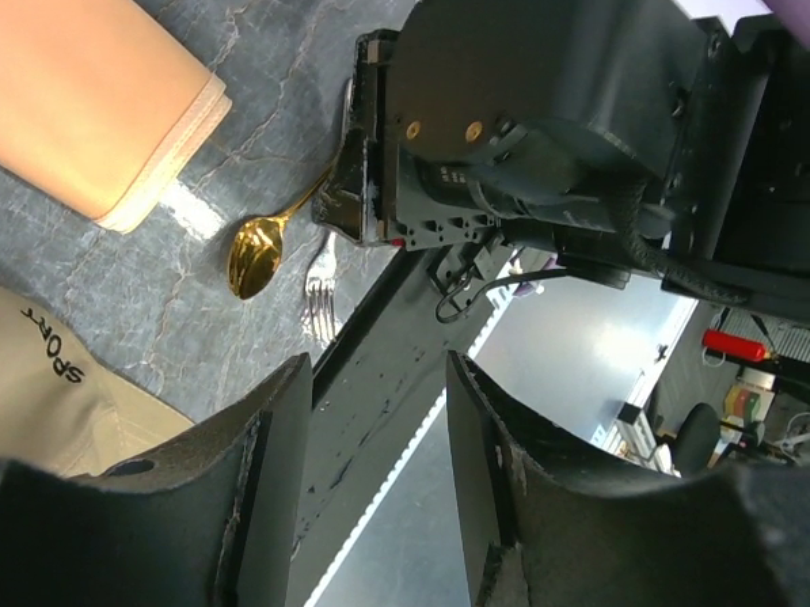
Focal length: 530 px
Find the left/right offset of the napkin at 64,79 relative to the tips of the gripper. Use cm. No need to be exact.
left 13

